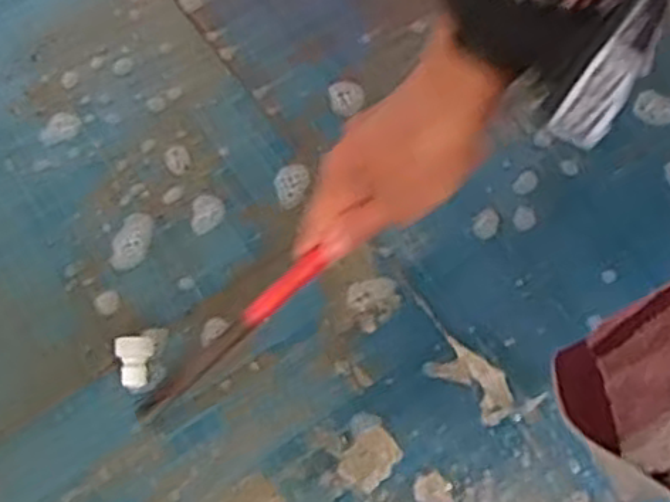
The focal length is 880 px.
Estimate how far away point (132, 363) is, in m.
0.534
